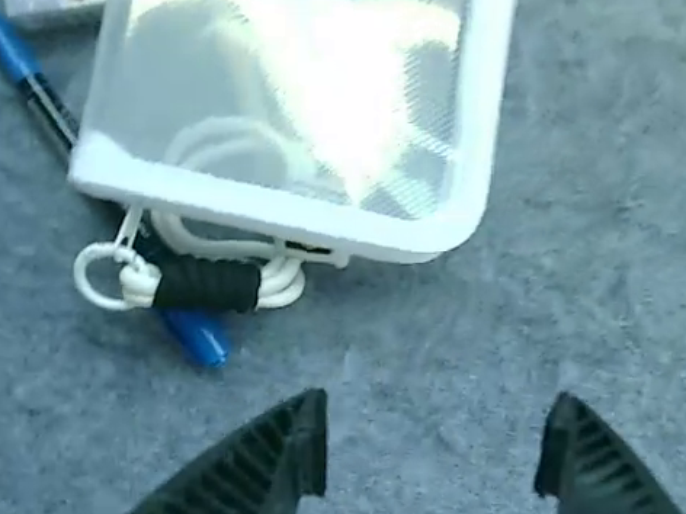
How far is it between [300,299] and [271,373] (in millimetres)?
29

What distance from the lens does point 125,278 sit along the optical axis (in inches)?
8.34

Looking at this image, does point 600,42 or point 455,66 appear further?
point 600,42

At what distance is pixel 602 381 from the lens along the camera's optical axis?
238 mm

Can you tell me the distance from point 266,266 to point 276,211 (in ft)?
0.102

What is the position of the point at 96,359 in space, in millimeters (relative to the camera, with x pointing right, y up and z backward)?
(-87, -36, -234)

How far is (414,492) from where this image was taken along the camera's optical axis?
23.8 cm

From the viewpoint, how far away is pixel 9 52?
8.72 inches

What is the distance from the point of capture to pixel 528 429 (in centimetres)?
23.8

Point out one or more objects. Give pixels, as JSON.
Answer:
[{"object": "white cord", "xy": [180, 282]}]

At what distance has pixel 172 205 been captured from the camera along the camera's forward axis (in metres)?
0.198

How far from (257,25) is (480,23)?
6.9 cm

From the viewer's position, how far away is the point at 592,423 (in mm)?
112

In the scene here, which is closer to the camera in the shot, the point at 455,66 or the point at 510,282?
the point at 455,66

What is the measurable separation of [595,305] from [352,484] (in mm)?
111

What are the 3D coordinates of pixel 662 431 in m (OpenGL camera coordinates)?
(0.120, -0.066, -0.240)

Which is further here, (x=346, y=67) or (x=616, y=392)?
(x=616, y=392)

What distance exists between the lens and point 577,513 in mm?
91
